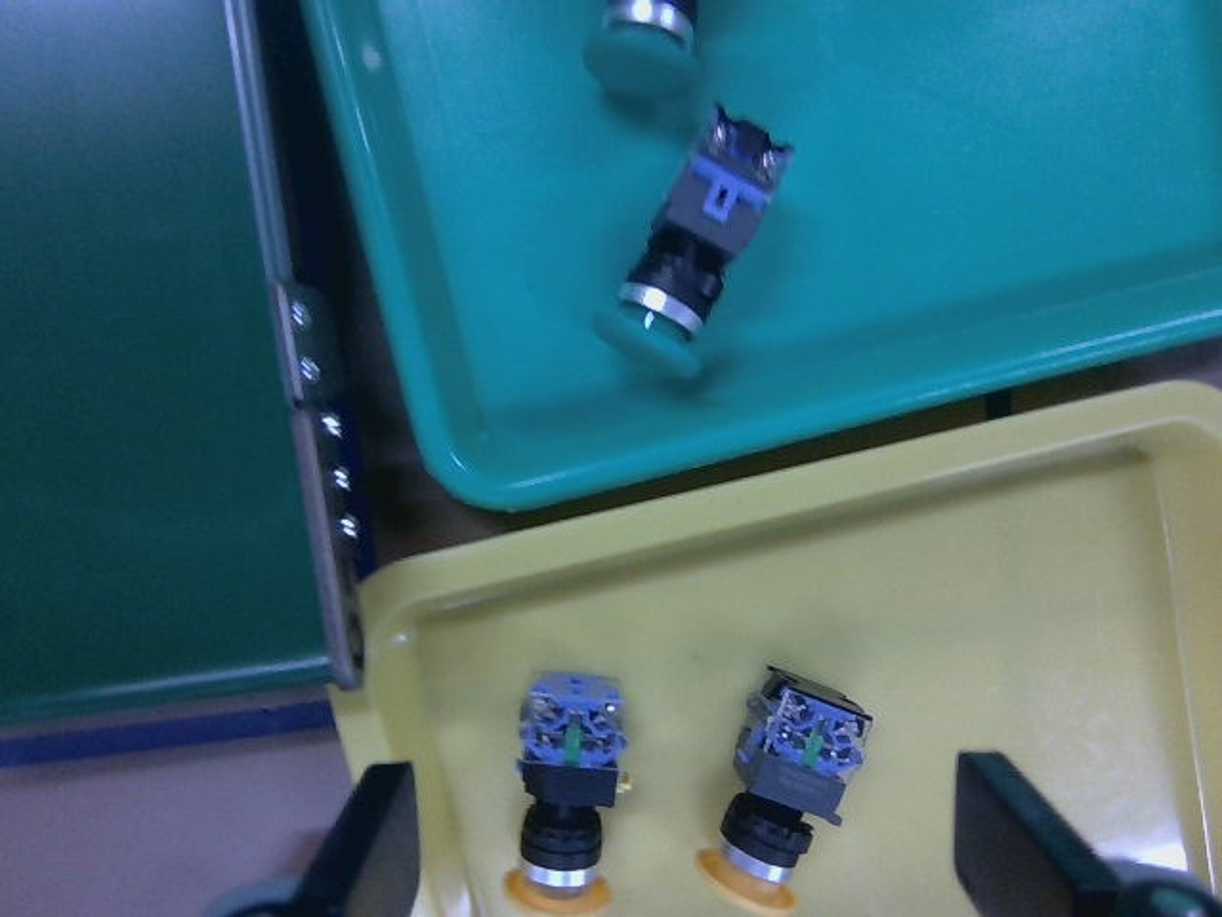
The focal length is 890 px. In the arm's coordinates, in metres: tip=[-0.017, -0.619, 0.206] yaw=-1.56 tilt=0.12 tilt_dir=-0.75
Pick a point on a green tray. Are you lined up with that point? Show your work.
Green tray: pixel (995, 218)
Going straight down, the gripper lands at: (614, 609)
Offset right in the picture ≈ 0.134 m
Offset up in the picture ≈ 0.134 m
Picture right, in the arm's axes = (cos(yaw), sin(yaw)) = (cos(-1.56), sin(-1.56)) = (0.011, -1.000)
Picture up, in the arm's axes = (-sin(yaw), cos(yaw)) = (1.000, 0.011)
Move = offset right × picture right + offset up × picture up = 0.134 × (0.011, -1.000) + 0.134 × (1.000, 0.011) = (0.135, -0.133) m
New position = tip + move = (-0.017, -0.619) + (0.135, -0.133) = (0.118, -0.752) m
Length of the move = √(0.135² + (-0.133)²) = 0.190 m
Lined up (within 0.02 m)? 0.190 ≥ 0.02, so no
